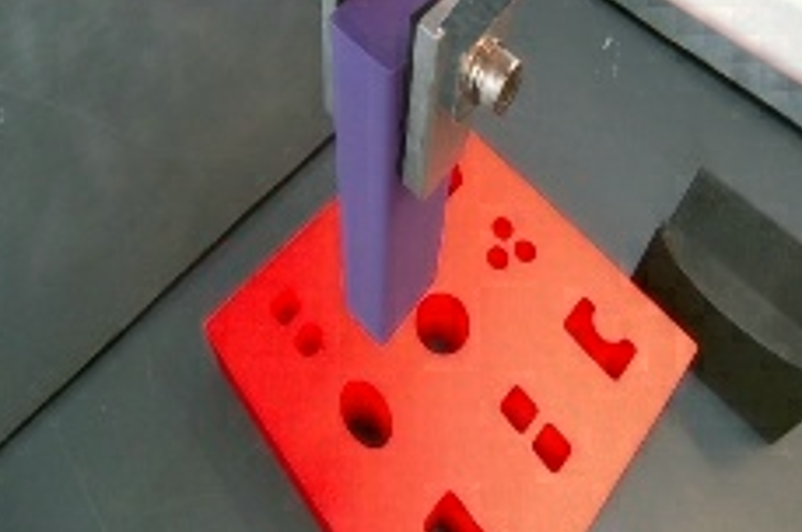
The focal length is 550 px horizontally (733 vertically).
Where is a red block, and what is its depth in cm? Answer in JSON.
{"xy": [457, 467], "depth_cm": 31.9}
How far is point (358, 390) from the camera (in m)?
0.350
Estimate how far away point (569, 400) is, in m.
0.334
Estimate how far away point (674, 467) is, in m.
0.364
